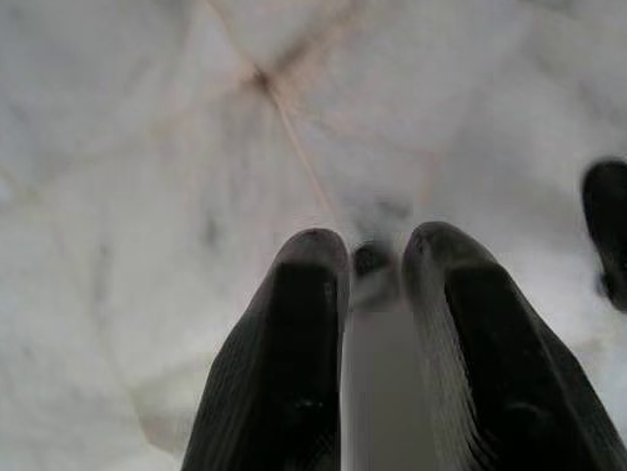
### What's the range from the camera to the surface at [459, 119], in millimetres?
Approx. 632 mm.

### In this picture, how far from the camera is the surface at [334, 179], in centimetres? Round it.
Approx. 66 cm.

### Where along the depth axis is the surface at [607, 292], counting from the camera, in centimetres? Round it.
Approx. 62 cm.

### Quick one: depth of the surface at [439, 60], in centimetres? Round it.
Approx. 63 cm.

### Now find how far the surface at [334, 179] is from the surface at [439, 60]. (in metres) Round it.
Approx. 0.20 m.

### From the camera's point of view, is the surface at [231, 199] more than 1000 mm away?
Nope.

